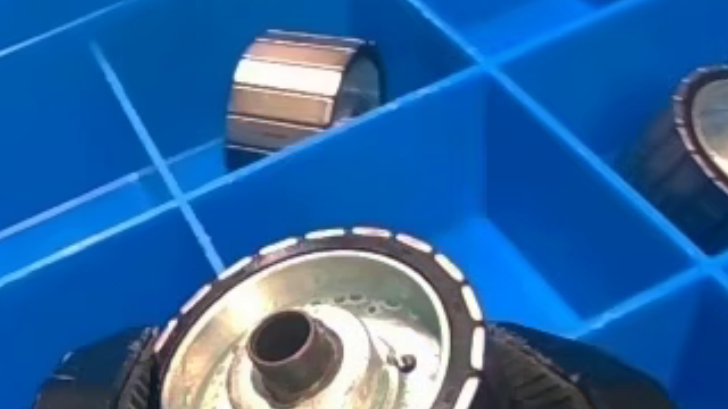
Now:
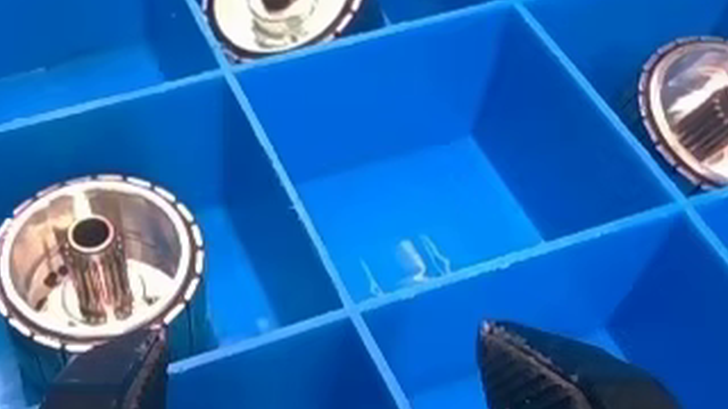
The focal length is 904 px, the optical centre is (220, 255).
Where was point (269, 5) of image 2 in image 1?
out of view
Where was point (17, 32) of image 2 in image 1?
out of view
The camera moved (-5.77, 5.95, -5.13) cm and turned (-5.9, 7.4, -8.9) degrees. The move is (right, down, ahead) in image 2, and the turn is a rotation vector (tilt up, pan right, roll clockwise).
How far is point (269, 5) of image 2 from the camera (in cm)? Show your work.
In image 1: out of view, so can't triangulate
Depth ≈ 17.8 cm
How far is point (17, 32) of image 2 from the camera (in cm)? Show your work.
In image 1: out of view, so can't triangulate
Depth ≈ 19.0 cm
